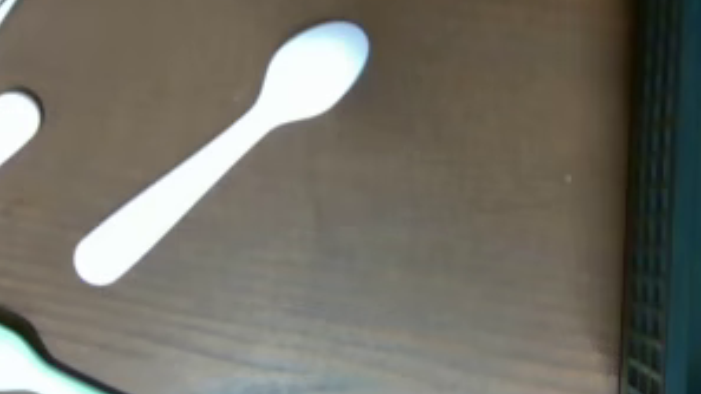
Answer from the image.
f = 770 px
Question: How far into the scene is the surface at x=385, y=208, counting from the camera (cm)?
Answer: Around 33.9 centimeters

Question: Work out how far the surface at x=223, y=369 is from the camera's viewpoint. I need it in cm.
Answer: Around 33.7 centimeters

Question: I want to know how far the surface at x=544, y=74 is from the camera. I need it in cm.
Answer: Around 34.1 centimeters

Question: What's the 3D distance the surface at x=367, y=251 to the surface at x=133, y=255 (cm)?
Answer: Around 10.1 centimeters

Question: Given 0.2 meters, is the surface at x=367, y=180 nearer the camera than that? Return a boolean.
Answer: False

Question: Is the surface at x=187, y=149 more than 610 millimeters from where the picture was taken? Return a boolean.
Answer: False

